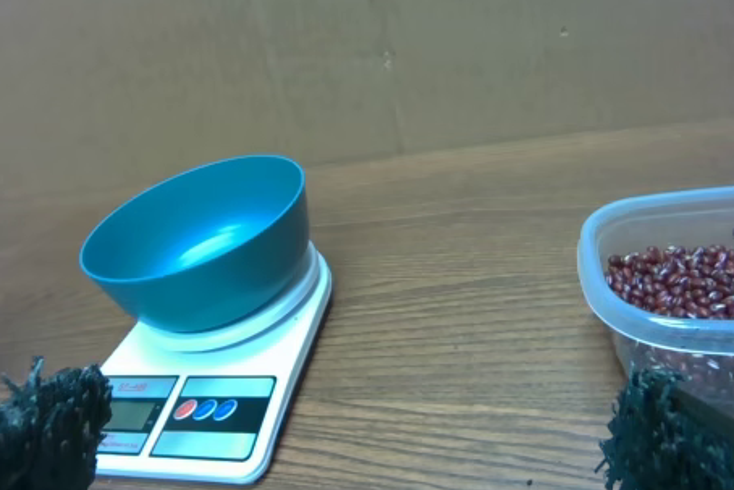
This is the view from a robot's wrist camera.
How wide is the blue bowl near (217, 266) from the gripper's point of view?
0.140 m.

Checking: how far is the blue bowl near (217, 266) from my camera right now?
0.322 m.

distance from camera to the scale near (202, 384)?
0.343 m.

